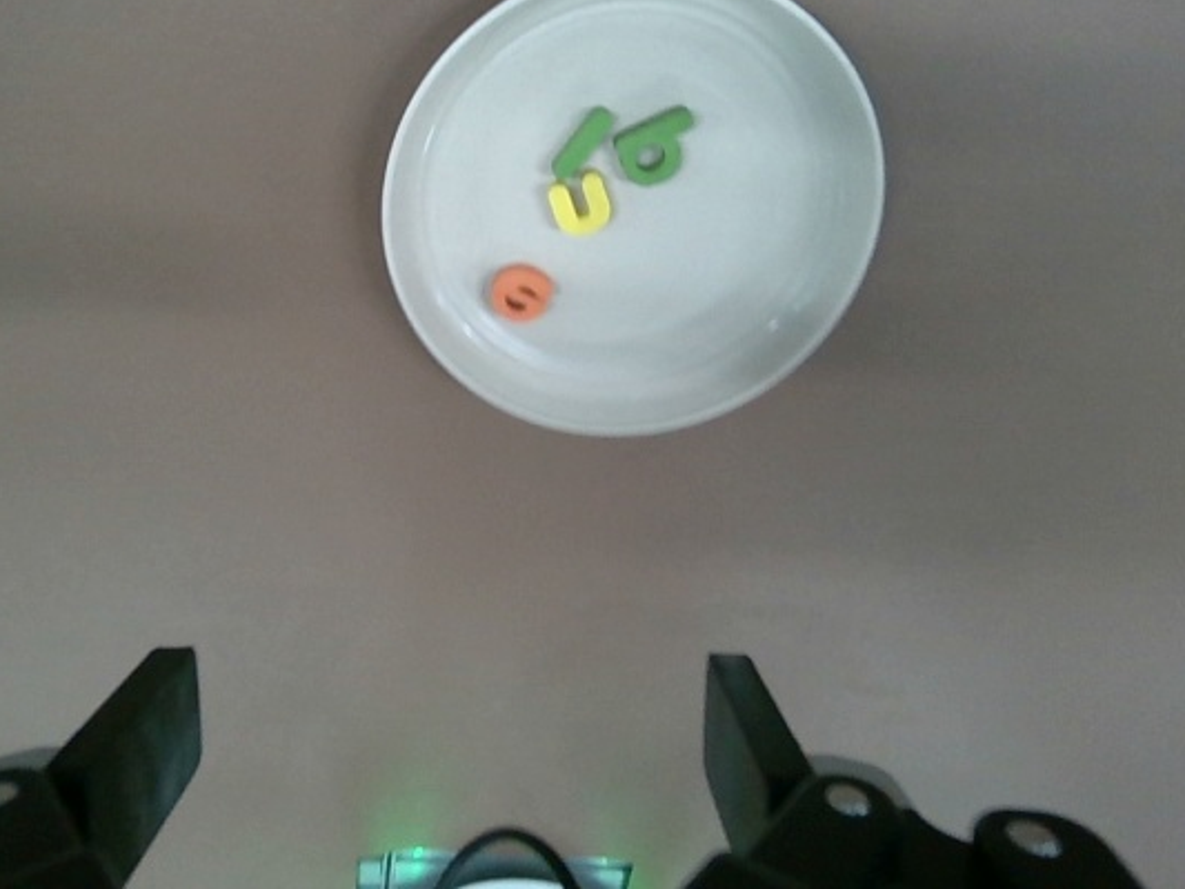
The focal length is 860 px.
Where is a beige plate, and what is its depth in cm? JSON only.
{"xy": [759, 276], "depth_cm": 37.4}
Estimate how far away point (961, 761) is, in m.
0.557
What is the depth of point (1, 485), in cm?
42.6
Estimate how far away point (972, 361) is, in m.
0.405
